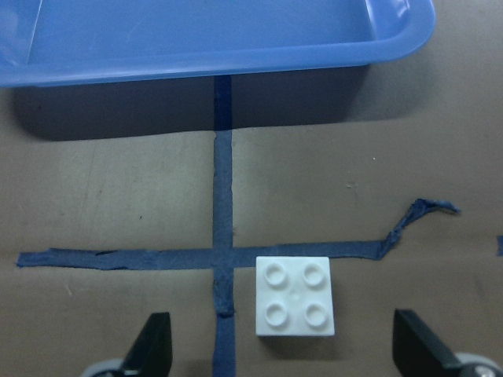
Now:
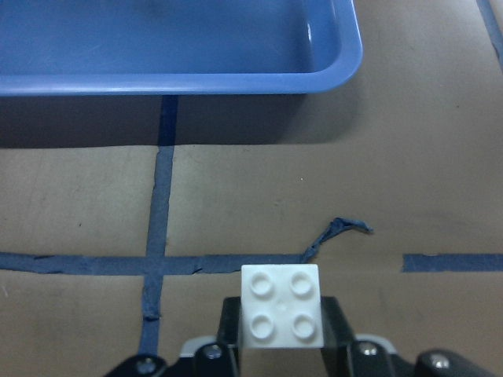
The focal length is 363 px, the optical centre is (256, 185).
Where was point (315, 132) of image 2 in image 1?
[384, 107]
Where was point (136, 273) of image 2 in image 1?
[204, 266]
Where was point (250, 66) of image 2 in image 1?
[305, 41]
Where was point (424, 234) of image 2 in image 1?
out of view
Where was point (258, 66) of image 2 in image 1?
[314, 40]
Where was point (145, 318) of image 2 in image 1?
[218, 314]
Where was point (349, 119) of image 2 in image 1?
[419, 91]
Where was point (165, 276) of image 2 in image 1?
[236, 269]
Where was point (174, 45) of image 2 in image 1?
[222, 24]
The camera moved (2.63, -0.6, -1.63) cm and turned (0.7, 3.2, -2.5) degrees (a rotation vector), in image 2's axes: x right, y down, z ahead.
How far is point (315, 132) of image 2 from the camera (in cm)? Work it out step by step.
Same point in image 1: (384, 107)
Lens distortion: small
Corrected for the turn = (384, 107) rotated by (-0.7, -3.2, 2.5) degrees = (364, 118)
Disparity in x = 364 − 315 = 49 px
Pixels from centre = 364 − 256 = 108 px
Depth = (focal length × move right − pixels from centre × move ahead) ÷ disparity = (363 × 2.63 − 108 × (-1.63)) ÷ 49 = (954.69 − (-176.04)) ÷ 49 = 1130.73 ÷ 49 = 23.1 cm
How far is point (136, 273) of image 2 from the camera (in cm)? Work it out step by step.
Same point in image 1: (204, 266)
Lens distortion: small
Corrected for the turn = (204, 266) rotated by (-0.7, -3.2, 2.5) degrees = (179, 269)
Disparity in x = 179 − 136 = 43 px
Pixels from centre = 179 − 256 = -77 px
Depth = (focal length × move right − pixels from centre × move ahead) ÷ disparity = (363 × 2.63 − (-77) × (-1.63)) ÷ 43 = (954.69 − 125.51) ÷ 43 = 829.18 ÷ 43 = 19.3 cm
